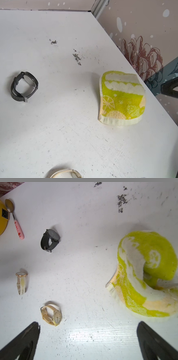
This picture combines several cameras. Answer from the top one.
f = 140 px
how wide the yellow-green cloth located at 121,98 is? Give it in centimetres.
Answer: Around 12.1 cm
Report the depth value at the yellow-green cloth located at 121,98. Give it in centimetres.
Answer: Around 37.9 cm
